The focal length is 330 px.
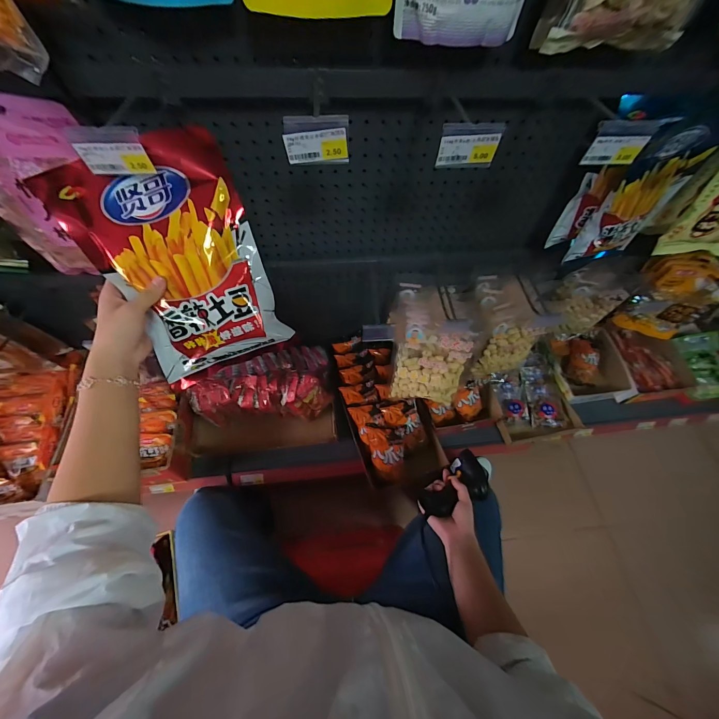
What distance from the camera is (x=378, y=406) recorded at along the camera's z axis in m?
0.859

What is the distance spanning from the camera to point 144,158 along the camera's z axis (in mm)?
321

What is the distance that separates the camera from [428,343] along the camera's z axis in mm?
751

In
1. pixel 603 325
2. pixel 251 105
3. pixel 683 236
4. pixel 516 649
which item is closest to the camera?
pixel 516 649

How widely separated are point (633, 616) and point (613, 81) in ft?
4.383

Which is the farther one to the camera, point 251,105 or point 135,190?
point 251,105

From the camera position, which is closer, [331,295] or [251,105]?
[251,105]

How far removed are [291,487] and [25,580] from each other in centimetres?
81.4

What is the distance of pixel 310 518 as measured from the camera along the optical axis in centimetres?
100.0

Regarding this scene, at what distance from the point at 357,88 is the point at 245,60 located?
14.3 cm

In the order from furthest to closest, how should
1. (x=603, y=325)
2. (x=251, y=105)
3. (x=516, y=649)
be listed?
(x=603, y=325), (x=251, y=105), (x=516, y=649)

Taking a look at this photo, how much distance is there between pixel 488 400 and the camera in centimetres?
96.2

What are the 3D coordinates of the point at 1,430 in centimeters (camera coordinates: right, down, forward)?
(-84.2, 16.6, 78.0)

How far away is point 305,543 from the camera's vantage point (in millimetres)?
984

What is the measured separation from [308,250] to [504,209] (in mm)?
397

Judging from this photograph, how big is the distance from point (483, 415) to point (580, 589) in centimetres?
74.3

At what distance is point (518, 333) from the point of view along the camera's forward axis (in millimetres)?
744

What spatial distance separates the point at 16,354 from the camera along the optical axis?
70.5cm

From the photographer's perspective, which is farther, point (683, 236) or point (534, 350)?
point (534, 350)

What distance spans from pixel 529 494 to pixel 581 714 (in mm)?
1040

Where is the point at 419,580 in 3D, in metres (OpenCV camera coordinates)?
(0.084, 0.308, 0.463)

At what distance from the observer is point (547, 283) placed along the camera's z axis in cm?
75.5

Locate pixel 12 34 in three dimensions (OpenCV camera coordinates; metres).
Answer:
(-0.320, -0.299, 0.306)
